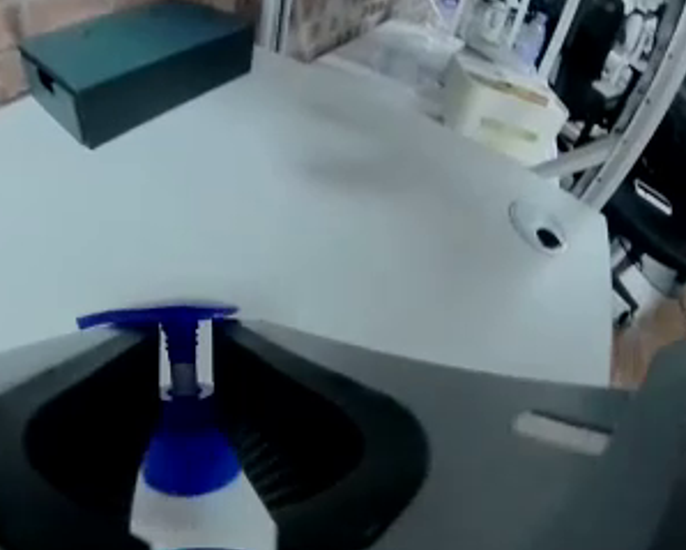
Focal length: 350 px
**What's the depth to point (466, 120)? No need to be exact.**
59 centimeters

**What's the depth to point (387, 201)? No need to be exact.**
31 centimeters

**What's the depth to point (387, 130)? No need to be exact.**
38 centimeters

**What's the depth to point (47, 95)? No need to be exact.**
21 centimeters

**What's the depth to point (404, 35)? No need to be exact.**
105 centimeters

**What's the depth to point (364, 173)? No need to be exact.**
33 centimeters

